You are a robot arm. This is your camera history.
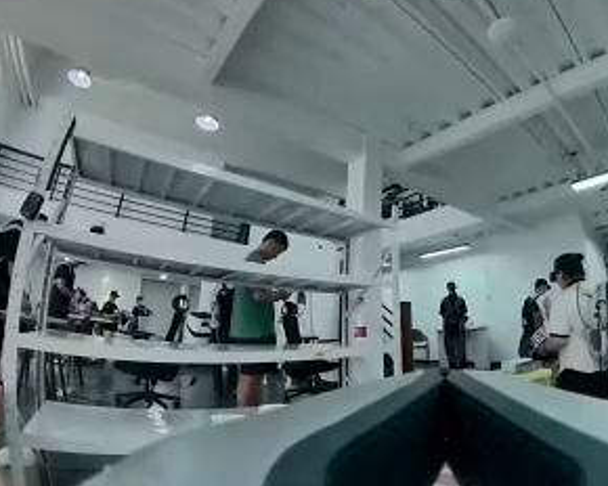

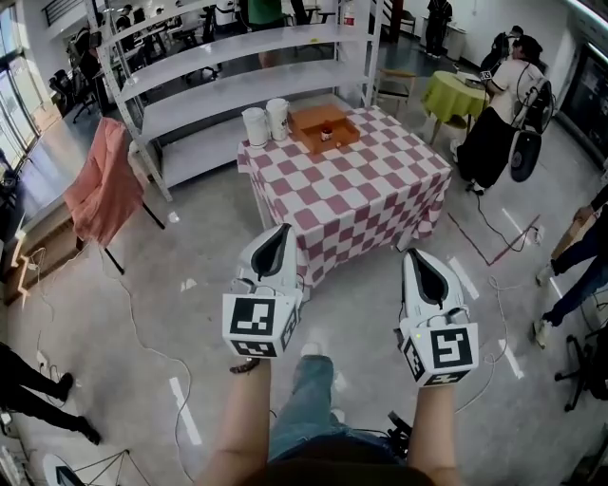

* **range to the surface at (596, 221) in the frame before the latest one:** 3.7 m.
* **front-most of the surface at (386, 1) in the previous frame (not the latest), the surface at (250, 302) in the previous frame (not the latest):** The surface at (386, 1) in the previous frame (not the latest).
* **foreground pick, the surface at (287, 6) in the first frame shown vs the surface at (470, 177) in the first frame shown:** The surface at (287, 6) in the first frame shown.
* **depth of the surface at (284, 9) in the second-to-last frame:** 1.7 m.
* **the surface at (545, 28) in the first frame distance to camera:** 1.3 m.
